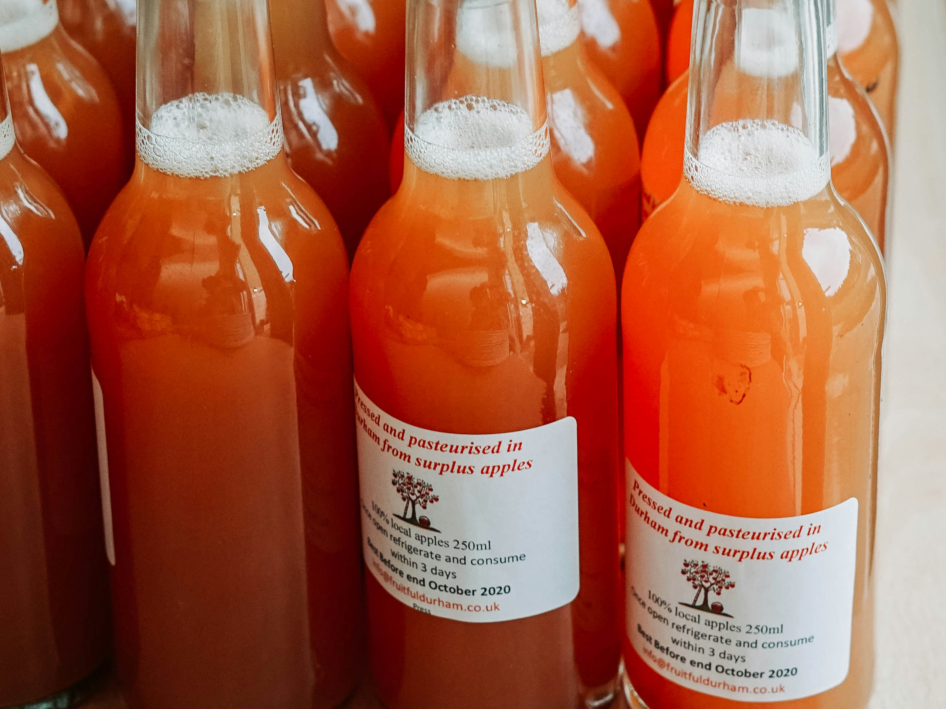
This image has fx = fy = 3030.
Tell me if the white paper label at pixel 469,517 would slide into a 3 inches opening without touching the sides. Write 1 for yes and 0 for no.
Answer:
1
